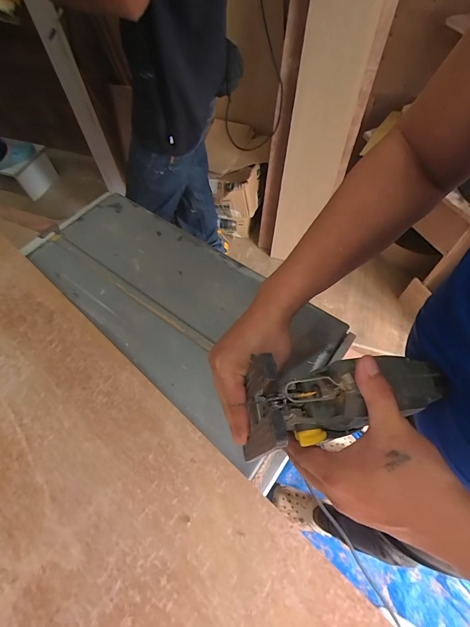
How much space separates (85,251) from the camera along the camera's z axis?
60.6 cm

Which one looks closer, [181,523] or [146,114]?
[181,523]

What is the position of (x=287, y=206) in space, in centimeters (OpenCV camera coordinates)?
(27.2, -55.9, 163.3)

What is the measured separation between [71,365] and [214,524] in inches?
11.41

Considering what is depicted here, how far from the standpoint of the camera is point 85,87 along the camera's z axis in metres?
1.211

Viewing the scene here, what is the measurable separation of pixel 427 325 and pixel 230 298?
294mm

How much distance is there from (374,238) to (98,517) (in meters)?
0.448

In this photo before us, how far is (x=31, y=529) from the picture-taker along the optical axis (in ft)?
1.178

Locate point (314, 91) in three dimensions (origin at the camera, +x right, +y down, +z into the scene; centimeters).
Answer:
(30.8, -86.5, 121.9)

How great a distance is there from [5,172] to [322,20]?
1896 mm

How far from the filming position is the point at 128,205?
657 mm

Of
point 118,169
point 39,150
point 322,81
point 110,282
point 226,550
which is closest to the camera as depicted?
point 226,550

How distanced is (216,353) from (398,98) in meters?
1.509

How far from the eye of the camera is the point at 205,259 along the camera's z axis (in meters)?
0.585

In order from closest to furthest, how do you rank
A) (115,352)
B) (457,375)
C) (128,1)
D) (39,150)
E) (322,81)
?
(457,375) < (115,352) < (128,1) < (322,81) < (39,150)

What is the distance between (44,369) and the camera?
0.455m

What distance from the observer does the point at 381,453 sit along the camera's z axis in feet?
0.793

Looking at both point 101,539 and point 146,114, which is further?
point 146,114

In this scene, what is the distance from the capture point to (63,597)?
1.082ft

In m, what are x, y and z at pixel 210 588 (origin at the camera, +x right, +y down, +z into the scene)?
(-0.026, 0.290, 0.332)

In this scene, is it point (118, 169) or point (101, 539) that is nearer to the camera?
point (101, 539)

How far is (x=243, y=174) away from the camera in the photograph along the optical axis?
1.460 metres

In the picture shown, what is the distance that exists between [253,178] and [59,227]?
3.396ft
